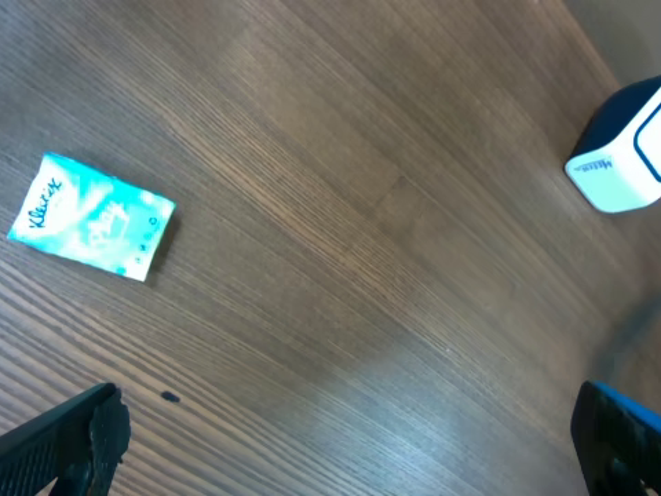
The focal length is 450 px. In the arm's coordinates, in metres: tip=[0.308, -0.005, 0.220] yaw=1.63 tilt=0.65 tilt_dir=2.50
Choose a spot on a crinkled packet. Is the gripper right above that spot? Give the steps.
Crinkled packet: pixel (91, 219)
Where the gripper would land: (196, 304)
Error right in the picture: about -0.062 m
Error up in the picture: about 0.053 m
Picture right, in the arm's axes = (cos(yaw), sin(yaw)) = (cos(1.63), sin(1.63)) = (-0.059, 0.998)
Picture up, in the arm's axes = (-sin(yaw), cos(yaw)) = (-0.998, -0.059)
Move = error right * picture right + error up * picture up = -0.062 * (-0.059, 0.998) + 0.053 * (-0.998, -0.059) = (-0.049, -0.065) m
New position = tip + move = (0.308, -0.005) + (-0.049, -0.065) = (0.259, -0.070) m
Distance to move = sqrt((-0.049)^2 + (-0.065)^2) = 0.081 m
Lined up (within 0.02 m)? 0.081 >= 0.02, so no
